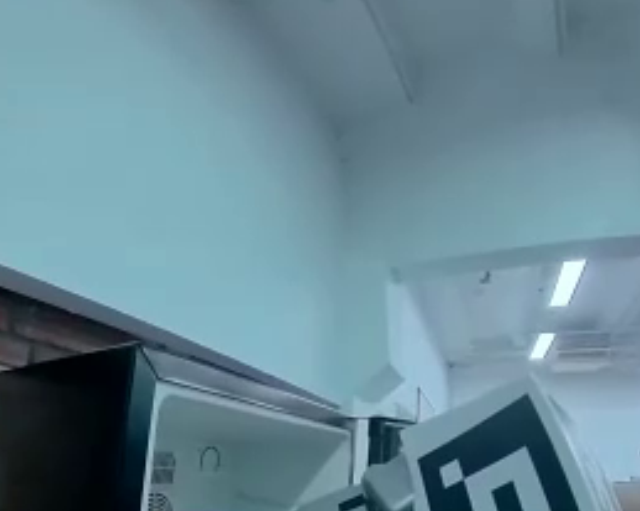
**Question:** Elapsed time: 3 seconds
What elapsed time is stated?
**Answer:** 3 seconds

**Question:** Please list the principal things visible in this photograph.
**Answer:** Open appliance, patterned marker, walls, bricks, ceiling lights

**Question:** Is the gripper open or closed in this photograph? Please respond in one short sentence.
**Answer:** It cannot be determined from this view.

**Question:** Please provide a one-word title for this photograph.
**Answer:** Interior

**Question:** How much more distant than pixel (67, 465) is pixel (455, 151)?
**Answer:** Just about 203.5 centimeters.

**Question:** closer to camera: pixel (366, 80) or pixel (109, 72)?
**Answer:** Pixel (109, 72) is the nearer one.

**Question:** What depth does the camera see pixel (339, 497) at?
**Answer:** Its depth is about 17.9 centimeters.

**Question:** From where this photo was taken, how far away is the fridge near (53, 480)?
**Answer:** Roughly 19.7 centimeters.

